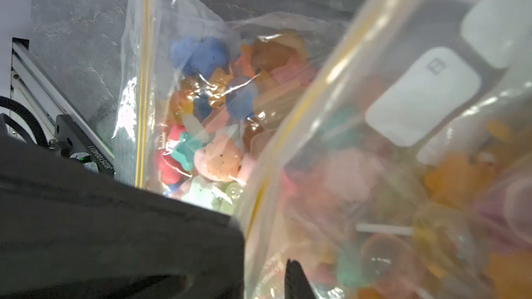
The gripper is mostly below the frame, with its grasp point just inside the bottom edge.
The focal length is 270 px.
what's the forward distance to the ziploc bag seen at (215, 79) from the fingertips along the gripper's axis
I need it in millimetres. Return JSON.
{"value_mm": 84}
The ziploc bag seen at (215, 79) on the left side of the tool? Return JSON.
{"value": true}
